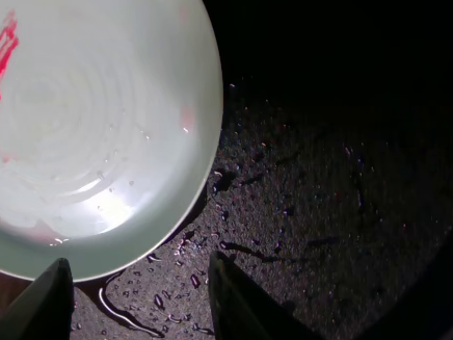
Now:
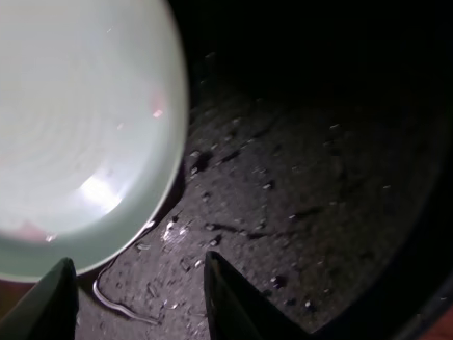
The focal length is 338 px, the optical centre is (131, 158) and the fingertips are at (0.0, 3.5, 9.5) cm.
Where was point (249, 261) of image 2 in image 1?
[260, 283]
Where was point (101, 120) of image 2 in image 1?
[129, 129]
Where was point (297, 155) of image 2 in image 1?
[320, 184]
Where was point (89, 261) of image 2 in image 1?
[102, 269]
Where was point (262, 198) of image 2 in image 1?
[280, 222]
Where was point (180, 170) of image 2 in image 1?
[204, 187]
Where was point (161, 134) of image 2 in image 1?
[188, 149]
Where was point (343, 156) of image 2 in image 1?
[365, 190]
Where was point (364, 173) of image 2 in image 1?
[384, 208]
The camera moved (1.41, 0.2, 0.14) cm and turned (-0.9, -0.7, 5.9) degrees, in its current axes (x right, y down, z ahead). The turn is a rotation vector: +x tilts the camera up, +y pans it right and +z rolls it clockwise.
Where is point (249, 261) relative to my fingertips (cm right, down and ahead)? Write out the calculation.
Match in image 1: (260, 283)
Lens distortion: small
Corrected for the turn = (260, 283) rotated by (0.9, 0.7, -5.9) degrees = (276, 264)
Parallax in x = 276 - 249 = 27 px
Pixels from centre = 276 - 131 = 145 px
Depth = (focal length * move right - pixels from centre * move ahead) / parallax = (338 * 1.41 - 145 * 0.14) / 27 = (476.58 - 20.3) / 27 = 456.28 / 27 = 16.9 cm
Right of the camera = (x - centre x) * depth / focal length = (249 - 131) * 16.9 / 338 = 5.9 cm
Down from the camera = (y - centre y) * depth / focal length = (261 - 158) * 16.9 / 338 = 5.1 cm
Offset = (right, down, depth) - fingertips = (5.9, 5.1, 16.9) - (0.0, 3.5, 9.5) = (5.9, 1.6, 7.4) cm
If I closed now, would that point be between the fingertips? no
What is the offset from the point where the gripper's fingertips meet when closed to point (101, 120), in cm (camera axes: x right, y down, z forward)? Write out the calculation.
Match in image 1: (129, 129)
Lens distortion: small
Corrected for the turn = (129, 129) rotated by (0.9, 0.7, -5.9) degrees = (130, 124)
Parallax in x = 130 - 101 = 29 px
Pixels from centre = 130 - 131 = -1 px
Depth = (focal length * move right - pixels from centre * move ahead) / parallax = (338 * 1.41 - (-1) * 0.14) / 29 = (476.58 - (-0.14)) / 29 = 476.72 / 29 = 16.4 cm
Right of the camera = (x - centre x) * depth / focal length = (101 - 131) * 16.4 / 338 = -1.5 cm
Down from the camera = (y - centre y) * depth / focal length = (120 - 158) * 16.4 / 338 = -1.8 cm
Offset = (right, down, depth) - fingertips = (-1.5, -1.8, 16.4) - (0.0, 3.5, 9.5) = (-1.5, -5.3, 6.9) cm
If I closed now, would that point be between the fingertips? no
